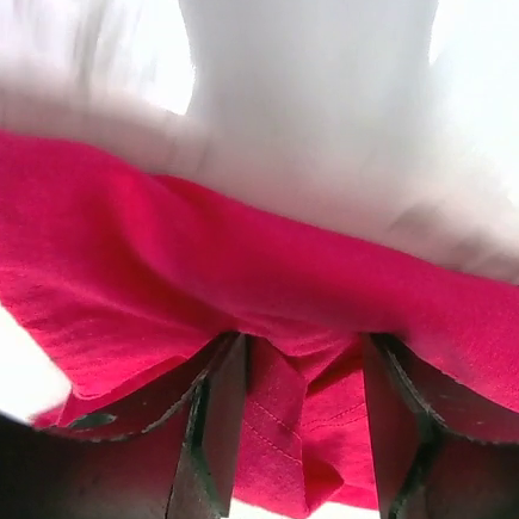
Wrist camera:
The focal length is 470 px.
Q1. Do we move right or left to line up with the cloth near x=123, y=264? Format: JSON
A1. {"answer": "left"}

